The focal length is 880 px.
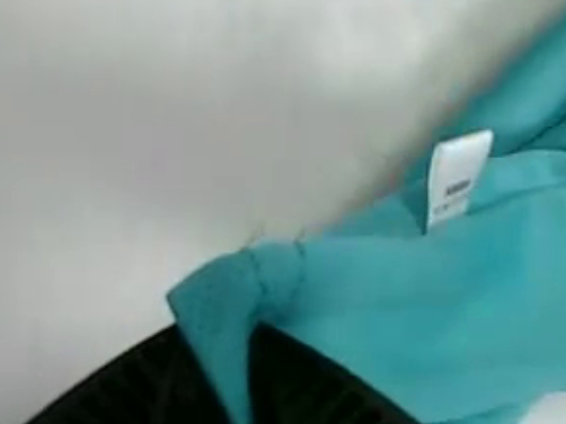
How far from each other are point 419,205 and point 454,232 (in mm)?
11

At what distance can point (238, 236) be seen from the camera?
0.214 metres

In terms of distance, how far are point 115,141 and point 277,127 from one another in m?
0.041

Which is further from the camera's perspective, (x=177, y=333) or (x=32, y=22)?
(x=32, y=22)

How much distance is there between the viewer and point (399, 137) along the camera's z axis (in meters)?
0.205

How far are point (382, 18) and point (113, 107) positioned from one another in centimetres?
6.9

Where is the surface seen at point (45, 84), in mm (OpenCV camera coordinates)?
(-59, -32, 219)

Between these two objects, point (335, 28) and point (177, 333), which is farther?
point (335, 28)

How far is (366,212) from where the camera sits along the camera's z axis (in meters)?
0.192

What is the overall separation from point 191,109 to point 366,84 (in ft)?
0.140

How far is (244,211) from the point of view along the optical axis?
0.213 m

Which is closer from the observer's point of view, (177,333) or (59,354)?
(177,333)

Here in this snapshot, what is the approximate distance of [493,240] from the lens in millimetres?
178

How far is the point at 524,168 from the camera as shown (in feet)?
0.594

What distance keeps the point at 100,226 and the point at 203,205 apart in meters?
0.028

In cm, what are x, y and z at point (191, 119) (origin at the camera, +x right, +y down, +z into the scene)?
(-2.2, -2.2, 21.4)

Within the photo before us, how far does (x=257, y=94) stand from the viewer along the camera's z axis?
210 mm

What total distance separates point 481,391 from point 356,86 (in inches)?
2.89

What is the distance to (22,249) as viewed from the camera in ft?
0.740

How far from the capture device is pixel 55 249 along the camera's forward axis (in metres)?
0.224

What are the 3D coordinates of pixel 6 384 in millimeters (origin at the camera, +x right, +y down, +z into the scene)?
(-72, 45, 231)
